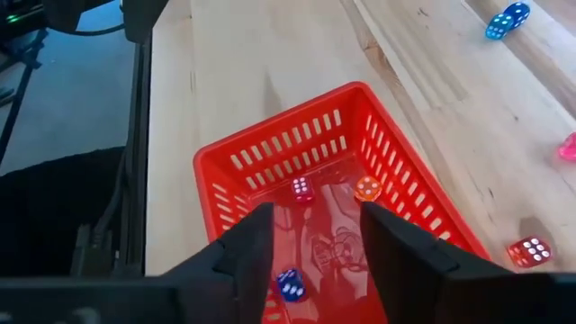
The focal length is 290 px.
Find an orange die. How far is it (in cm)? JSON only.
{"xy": [369, 187], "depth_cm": 18.8}
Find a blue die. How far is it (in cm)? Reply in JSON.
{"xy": [291, 283], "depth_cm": 17.8}
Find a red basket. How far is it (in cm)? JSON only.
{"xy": [335, 140], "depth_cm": 20.4}
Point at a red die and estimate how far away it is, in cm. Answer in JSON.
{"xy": [528, 251], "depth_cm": 15.5}
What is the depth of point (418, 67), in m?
0.242
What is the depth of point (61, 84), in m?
1.739
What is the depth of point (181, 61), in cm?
31.5
